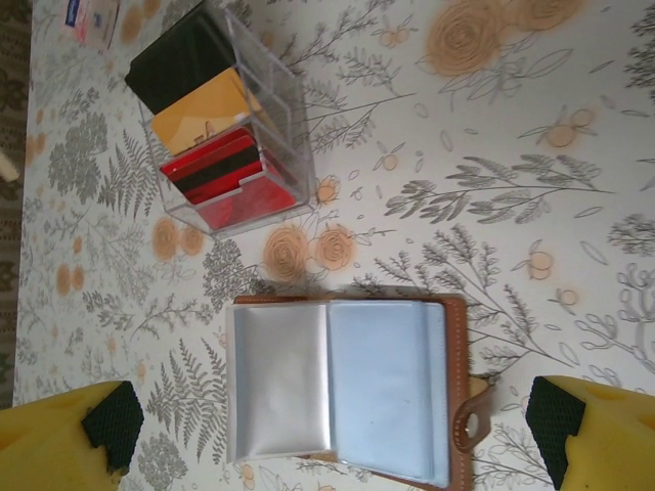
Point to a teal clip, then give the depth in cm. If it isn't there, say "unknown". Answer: unknown
Exercise: find the lateral displacement from the fingertips to the small brown leather-look card holder at (343, 389). Reply in plain English. If it isn't there, say "unknown". Answer: The side-to-side move that centers the gripper on the small brown leather-look card holder at (343, 389) is 0.7 centimetres right.
